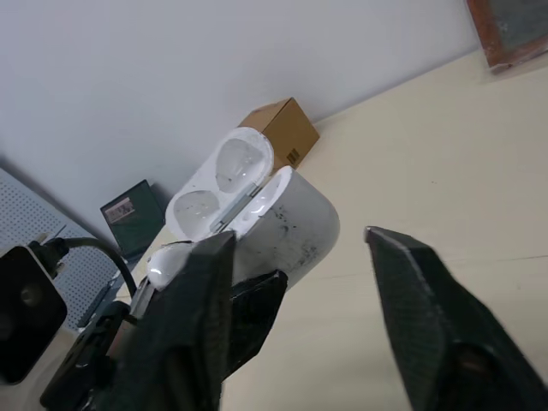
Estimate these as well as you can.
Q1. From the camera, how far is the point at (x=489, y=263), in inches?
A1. 11.0 inches

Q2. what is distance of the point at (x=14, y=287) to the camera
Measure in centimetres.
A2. 14.4 centimetres

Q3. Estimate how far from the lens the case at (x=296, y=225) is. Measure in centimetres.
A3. 11.1 centimetres

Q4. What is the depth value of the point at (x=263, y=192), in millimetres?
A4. 120 millimetres

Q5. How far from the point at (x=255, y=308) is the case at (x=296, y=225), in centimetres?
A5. 3.1 centimetres

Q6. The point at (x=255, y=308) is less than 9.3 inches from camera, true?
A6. yes

